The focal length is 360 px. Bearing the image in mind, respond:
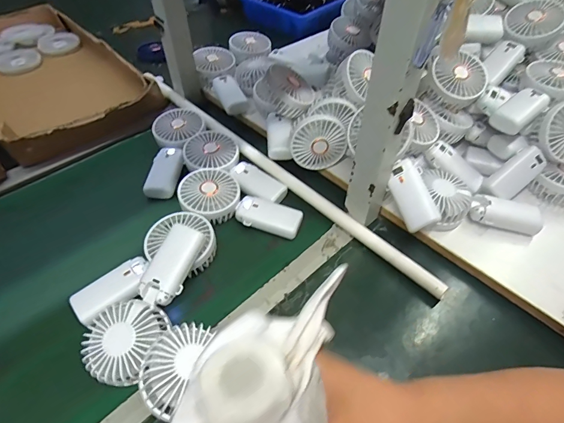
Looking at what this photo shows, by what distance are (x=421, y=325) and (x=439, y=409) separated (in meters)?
0.198

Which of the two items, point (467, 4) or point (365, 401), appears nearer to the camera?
point (365, 401)

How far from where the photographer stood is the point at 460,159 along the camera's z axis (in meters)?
0.534

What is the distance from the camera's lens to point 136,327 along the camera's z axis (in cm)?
39.2

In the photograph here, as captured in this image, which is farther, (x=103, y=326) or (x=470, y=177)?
(x=470, y=177)

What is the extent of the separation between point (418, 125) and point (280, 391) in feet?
1.500

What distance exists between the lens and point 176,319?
1.469ft

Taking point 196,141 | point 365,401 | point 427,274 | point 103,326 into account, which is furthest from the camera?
point 196,141

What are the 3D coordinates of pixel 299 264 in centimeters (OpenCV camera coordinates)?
(2.4, 7.3, 49.5)

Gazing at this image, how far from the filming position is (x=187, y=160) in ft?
1.905

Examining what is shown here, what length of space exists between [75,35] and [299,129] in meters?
0.696

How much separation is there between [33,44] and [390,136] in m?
0.886

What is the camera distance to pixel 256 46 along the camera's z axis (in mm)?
767

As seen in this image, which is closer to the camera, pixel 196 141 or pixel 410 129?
pixel 410 129

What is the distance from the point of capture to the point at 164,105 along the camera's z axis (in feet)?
2.334

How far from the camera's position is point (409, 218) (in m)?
0.461

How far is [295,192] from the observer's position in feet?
1.846

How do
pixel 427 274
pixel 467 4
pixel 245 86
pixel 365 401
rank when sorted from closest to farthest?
pixel 365 401, pixel 467 4, pixel 427 274, pixel 245 86

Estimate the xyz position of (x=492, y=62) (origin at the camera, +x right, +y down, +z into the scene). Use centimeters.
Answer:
(34.9, -24.7, 58.1)

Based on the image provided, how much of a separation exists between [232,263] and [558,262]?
1.428 ft

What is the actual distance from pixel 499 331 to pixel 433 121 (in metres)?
0.309

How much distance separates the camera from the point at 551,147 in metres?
0.495

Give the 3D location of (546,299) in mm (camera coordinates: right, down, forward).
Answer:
(324, 108, 426)
